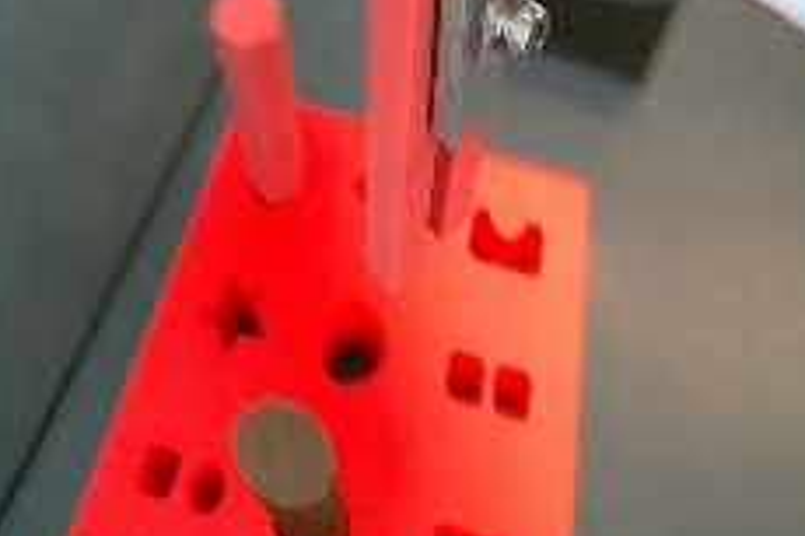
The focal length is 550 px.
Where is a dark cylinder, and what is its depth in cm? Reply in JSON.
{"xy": [292, 478], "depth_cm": 17.2}
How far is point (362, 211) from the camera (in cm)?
33.0
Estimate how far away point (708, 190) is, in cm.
40.4
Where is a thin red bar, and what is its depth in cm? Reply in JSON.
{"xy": [407, 92], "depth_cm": 12.9}
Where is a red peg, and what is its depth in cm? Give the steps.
Position in the image: (257, 85)
Edges: (230, 94), (293, 86)
Size in pixels = sqrt((293 - 230)**2 + (94 - 86)**2) = 64 px
True size ~ 3.1 cm
Depth = focal length * true size / size in pixels = 550 * 3.1 / 64 = 26.6 cm
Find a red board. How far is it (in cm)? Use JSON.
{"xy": [537, 408], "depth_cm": 28.3}
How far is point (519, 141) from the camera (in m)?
0.418
